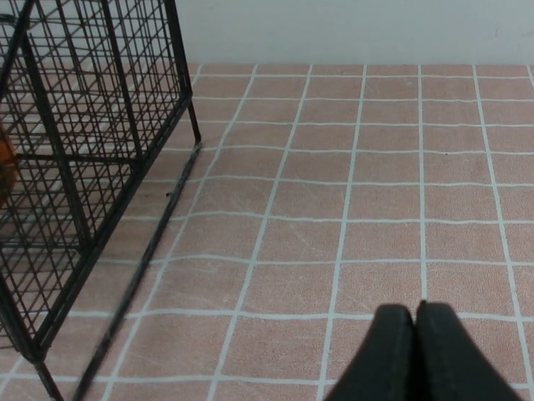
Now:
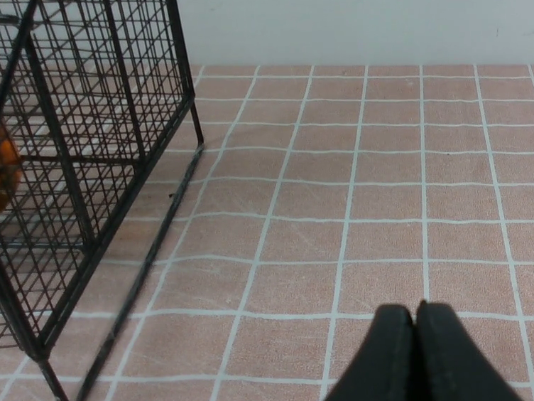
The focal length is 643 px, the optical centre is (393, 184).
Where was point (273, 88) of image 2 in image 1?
[271, 87]
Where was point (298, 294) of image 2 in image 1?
[295, 295]
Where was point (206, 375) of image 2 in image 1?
[203, 376]
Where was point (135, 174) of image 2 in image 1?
[132, 173]
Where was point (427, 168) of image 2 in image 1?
[426, 168]
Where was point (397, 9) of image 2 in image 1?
[396, 8]
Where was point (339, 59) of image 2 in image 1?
[337, 58]
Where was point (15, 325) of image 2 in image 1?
[11, 327]
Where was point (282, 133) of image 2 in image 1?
[280, 132]
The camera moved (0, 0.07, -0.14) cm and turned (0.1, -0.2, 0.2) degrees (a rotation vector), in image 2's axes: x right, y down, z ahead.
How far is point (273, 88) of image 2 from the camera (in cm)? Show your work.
Same point in image 1: (271, 87)
Lens distortion: small
With the camera's turn undone = (271, 87) rotated by (-0.1, 0.2, -0.2) degrees = (273, 89)
Disparity in y = 89 - 88 = 1 px, too small to triangulate
Depth by eye ≈ 57.0 cm
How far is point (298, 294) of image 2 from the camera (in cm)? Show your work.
Same point in image 1: (295, 295)
Lens distortion: small
With the camera's turn undone = (295, 295) rotated by (-0.1, 0.2, -0.2) degrees = (298, 296)
Disparity in y = 296 - 294 = 2 px, too small to triangulate
Depth by eye ≈ 35.8 cm
